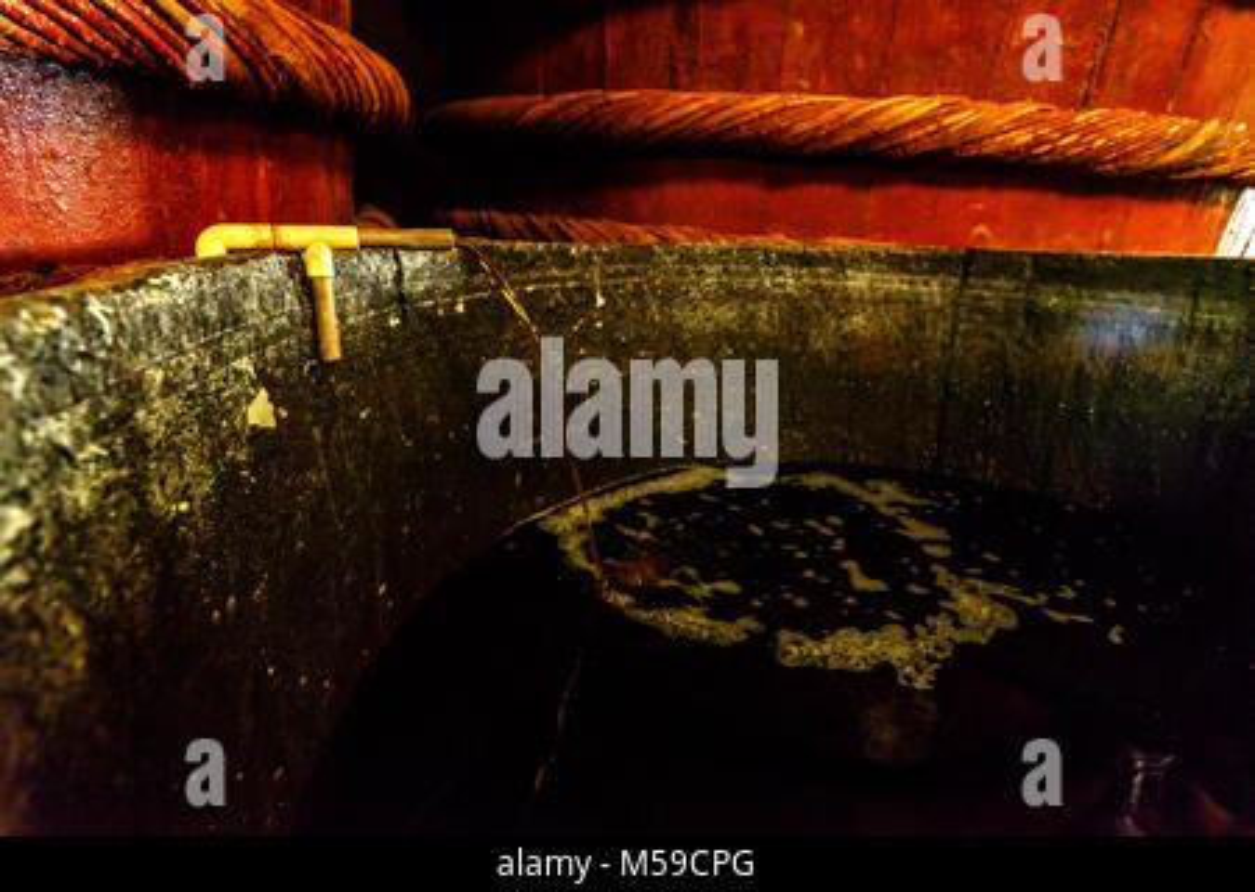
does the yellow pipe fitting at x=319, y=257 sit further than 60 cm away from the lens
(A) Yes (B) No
(A) Yes
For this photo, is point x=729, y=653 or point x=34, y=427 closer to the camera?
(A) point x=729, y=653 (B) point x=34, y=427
(B) point x=34, y=427
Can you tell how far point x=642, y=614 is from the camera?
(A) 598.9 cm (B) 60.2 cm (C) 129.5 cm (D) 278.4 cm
(C) 129.5 cm
